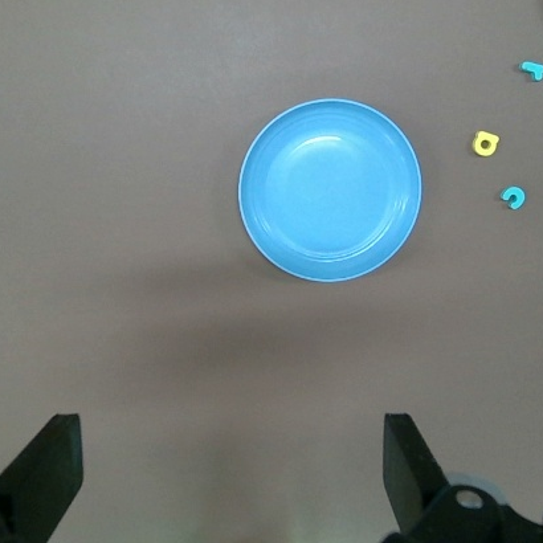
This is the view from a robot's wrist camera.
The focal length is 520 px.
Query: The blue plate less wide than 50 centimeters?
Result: Yes
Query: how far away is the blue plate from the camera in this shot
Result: 56.4 centimeters
